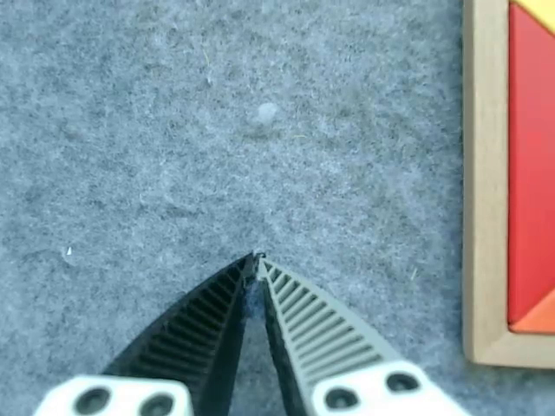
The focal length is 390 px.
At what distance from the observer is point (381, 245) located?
0.129 metres

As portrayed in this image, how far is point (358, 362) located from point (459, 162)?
7.7 centimetres

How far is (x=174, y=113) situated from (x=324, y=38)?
0.192 ft

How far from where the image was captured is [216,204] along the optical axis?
13.7 centimetres

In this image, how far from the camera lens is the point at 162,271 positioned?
138 mm

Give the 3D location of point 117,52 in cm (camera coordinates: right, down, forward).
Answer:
(-5.8, -5.7, 14.4)

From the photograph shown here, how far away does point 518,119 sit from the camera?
11.7 cm

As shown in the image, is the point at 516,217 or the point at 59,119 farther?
the point at 59,119

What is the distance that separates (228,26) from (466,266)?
113 mm

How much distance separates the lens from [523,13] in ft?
0.380

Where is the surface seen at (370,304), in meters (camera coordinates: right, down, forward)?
(0.031, 0.031, 0.129)

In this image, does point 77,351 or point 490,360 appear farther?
point 77,351

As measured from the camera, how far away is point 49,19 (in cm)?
14.9

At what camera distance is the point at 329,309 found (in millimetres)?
99

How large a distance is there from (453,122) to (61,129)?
0.456ft

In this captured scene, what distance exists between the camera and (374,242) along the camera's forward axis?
0.129 m

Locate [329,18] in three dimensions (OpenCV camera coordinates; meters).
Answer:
(0.018, -0.065, 0.134)

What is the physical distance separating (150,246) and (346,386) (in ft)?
0.295

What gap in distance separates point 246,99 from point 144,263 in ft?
0.224

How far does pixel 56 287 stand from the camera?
0.472 feet

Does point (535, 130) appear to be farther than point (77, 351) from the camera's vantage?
No
